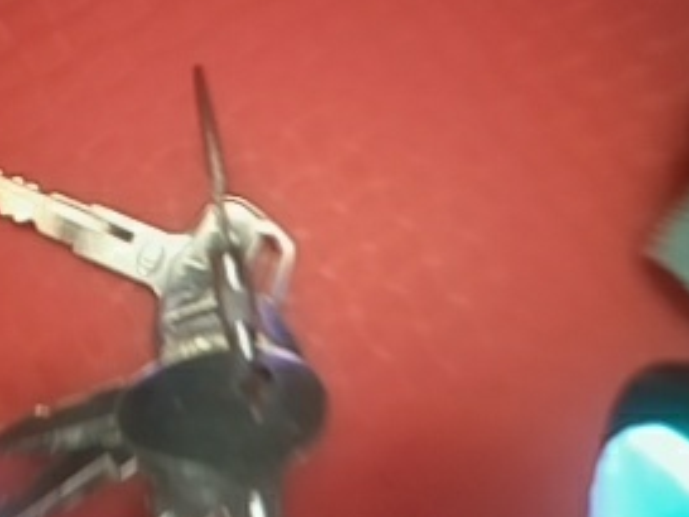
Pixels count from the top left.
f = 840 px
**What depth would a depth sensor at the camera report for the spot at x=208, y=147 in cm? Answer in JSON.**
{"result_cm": 14.4}

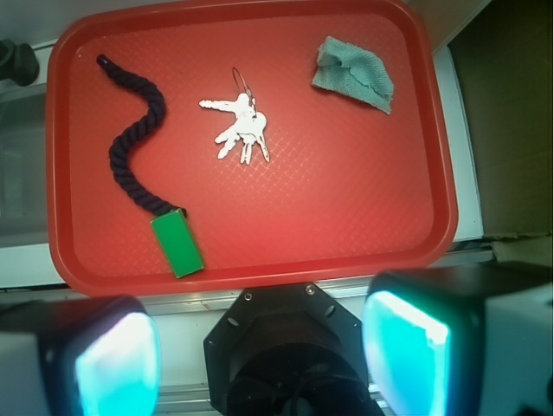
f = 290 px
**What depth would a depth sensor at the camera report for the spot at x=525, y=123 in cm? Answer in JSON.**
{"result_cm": 22.5}

